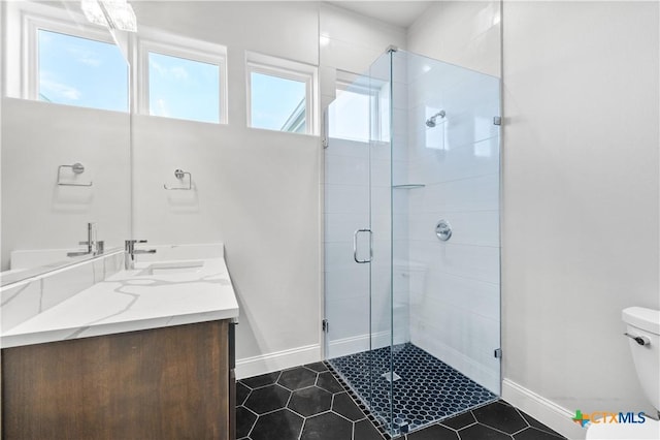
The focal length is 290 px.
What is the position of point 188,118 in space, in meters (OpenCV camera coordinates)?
(-1.01, -0.72, 2.09)

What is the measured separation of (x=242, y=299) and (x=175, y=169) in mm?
1016

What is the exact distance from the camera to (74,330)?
0.79 meters

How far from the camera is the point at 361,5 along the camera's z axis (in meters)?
2.44

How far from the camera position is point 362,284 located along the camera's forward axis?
6.98 ft

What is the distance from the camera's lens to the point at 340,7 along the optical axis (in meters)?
2.46

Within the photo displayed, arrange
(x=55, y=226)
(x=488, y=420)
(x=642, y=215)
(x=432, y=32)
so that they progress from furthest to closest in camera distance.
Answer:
(x=432, y=32) > (x=488, y=420) > (x=642, y=215) > (x=55, y=226)

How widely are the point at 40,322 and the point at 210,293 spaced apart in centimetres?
47

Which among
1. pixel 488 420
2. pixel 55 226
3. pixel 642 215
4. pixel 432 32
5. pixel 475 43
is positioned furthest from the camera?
pixel 432 32

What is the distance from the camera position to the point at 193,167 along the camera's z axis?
201 centimetres

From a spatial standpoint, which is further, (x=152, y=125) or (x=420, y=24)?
(x=420, y=24)

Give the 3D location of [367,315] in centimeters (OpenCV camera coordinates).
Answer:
(27, 69, 213)

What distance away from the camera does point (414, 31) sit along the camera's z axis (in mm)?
2691

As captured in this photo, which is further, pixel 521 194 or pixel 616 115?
pixel 521 194

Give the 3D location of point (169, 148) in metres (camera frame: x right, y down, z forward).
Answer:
(-1.07, -0.48, 1.96)

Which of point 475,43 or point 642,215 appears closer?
point 642,215

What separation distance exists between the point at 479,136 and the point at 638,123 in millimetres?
805

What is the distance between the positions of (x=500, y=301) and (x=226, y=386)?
5.72ft

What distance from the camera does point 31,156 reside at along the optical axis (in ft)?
3.18

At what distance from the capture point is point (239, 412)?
177cm

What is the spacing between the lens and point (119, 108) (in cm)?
170

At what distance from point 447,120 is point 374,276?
4.16 ft

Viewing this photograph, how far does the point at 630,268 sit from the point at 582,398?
2.35ft
